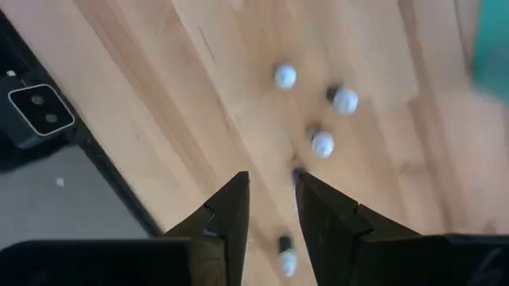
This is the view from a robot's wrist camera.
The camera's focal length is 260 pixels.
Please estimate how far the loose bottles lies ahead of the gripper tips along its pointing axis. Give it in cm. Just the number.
11.8
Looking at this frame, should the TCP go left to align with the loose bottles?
nope
